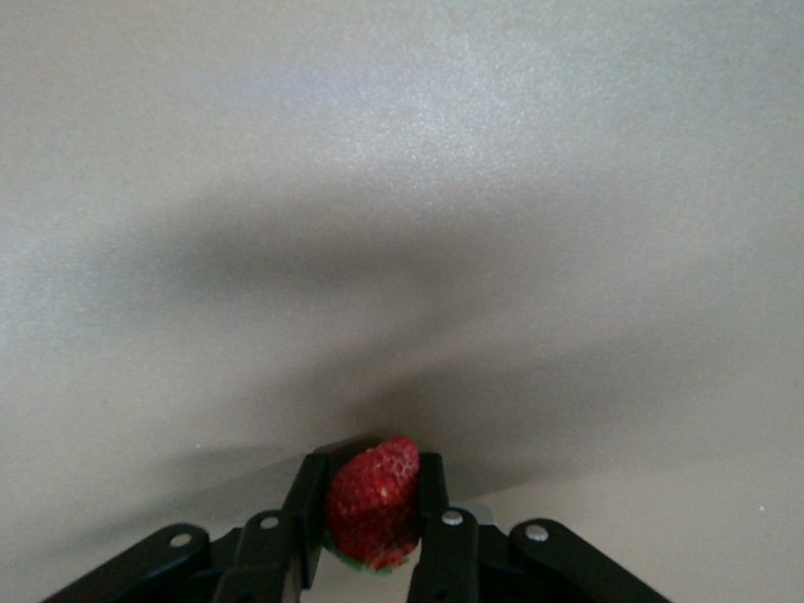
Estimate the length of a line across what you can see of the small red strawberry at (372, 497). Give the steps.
True size ~ 3.2 cm
Endpoints: (372, 449), (372, 568)
Apparent size = 568 - 449 = 119 px
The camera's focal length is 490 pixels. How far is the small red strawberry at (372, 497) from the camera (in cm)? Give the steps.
Distance = focal length * true size / apparent size = 490 * 3.2 / 119 = 13.2 cm
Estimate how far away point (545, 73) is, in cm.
12.7
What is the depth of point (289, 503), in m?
0.129
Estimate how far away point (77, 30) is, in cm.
12.5
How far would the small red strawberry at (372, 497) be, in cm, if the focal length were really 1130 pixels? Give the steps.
Distance = focal length * true size / apparent size = 1130 * 3.2 / 119 = 30.4 cm
